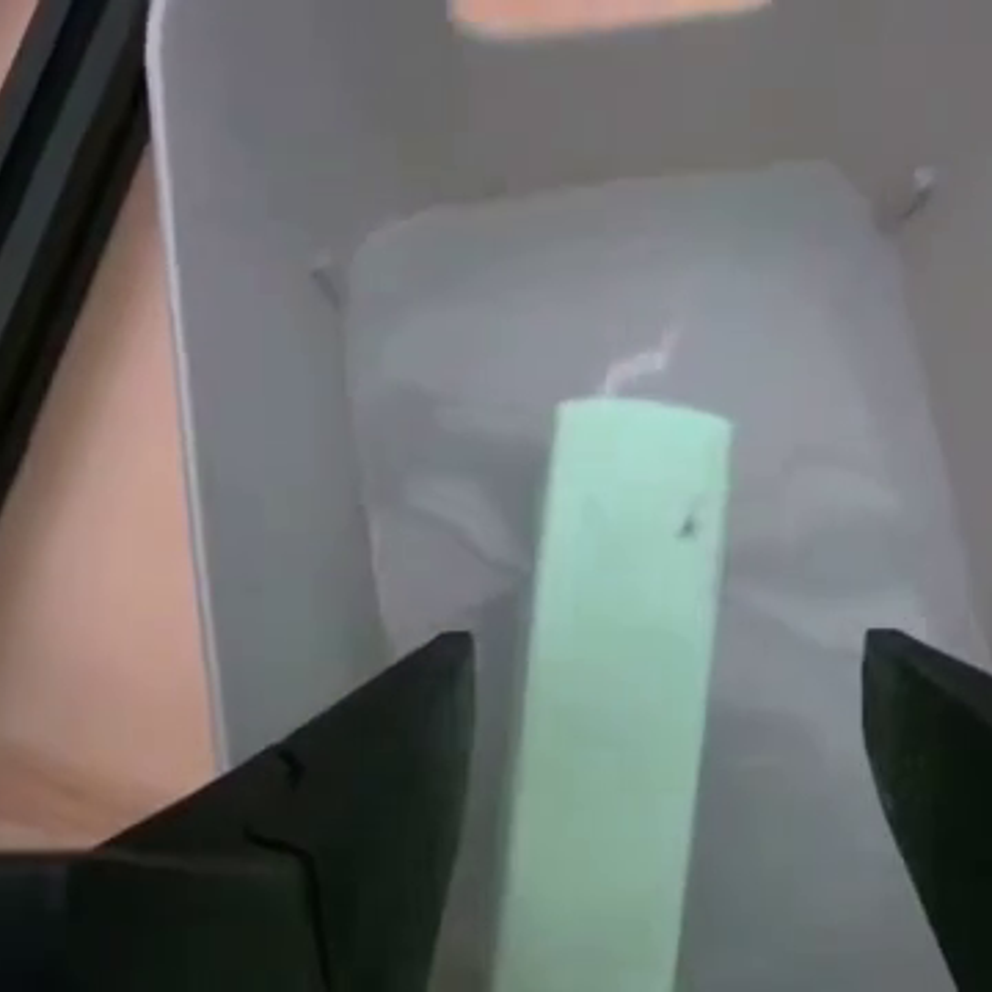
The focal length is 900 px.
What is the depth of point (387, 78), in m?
0.162
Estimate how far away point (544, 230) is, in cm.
20.4
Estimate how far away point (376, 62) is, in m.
0.158
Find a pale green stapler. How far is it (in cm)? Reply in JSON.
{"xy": [629, 662], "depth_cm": 13.9}
